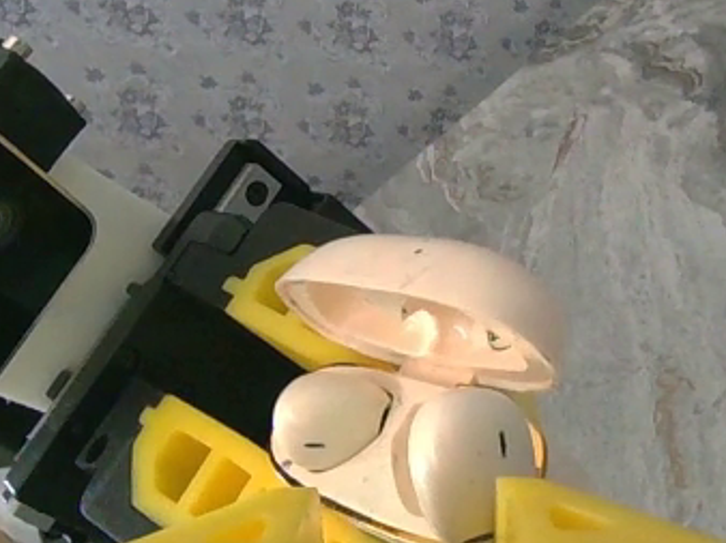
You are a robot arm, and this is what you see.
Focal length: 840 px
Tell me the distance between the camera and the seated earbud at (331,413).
around 124 mm
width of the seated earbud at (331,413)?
around 16 mm
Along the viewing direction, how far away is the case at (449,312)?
around 121 mm
